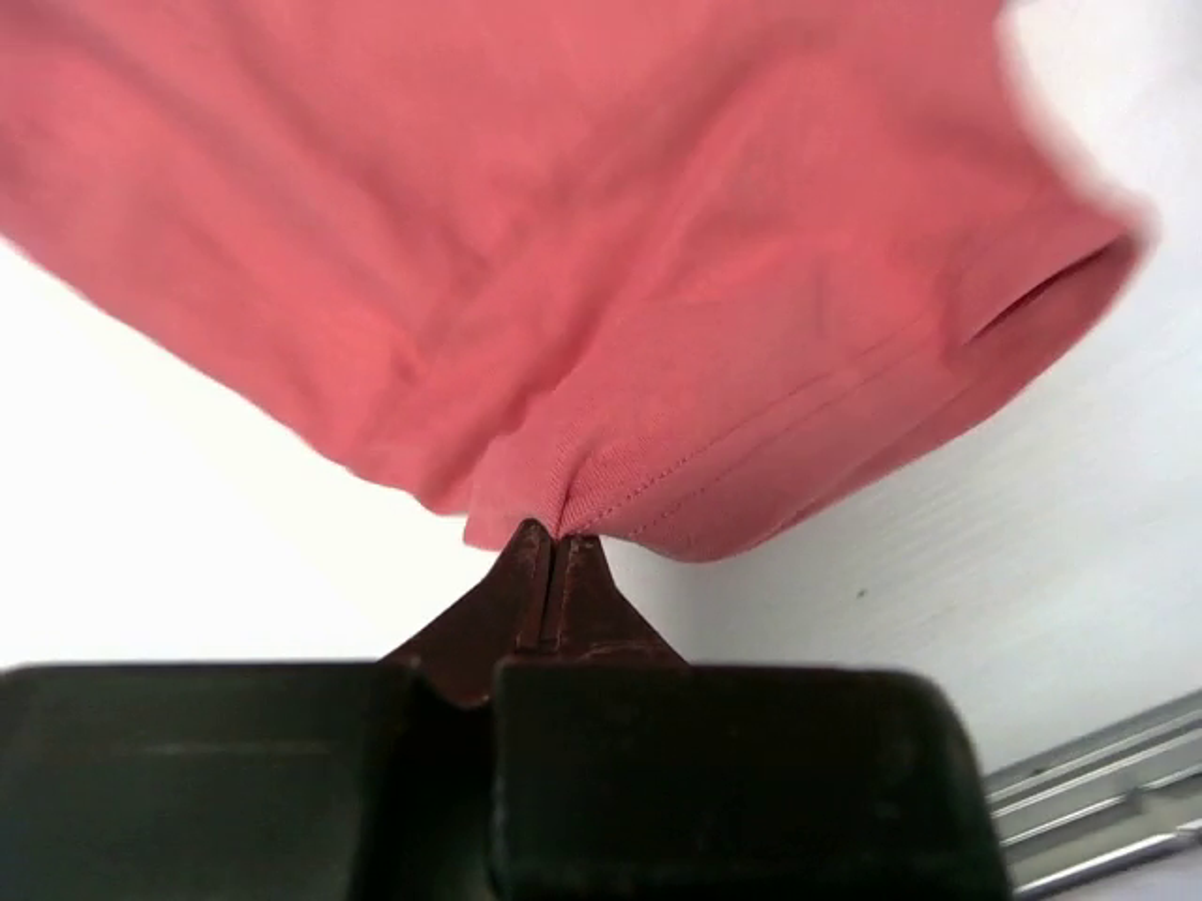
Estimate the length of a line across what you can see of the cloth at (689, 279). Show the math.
Actual size ≈ 31.2 cm
Edges: (64, 279), (1124, 279)
Size in pixels = 1124 − 64 = 1060 px
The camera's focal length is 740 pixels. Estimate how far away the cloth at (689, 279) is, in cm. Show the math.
Depth = focal length × actual size / size in pixels = 740 × 31.2 / 1060 = 21.8 cm
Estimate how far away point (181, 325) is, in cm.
23.3
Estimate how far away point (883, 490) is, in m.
0.211
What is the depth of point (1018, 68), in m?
0.191
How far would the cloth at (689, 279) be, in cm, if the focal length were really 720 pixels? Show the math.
Depth = focal length × actual size / size in pixels = 720 × 31.2 / 1060 = 21.2 cm
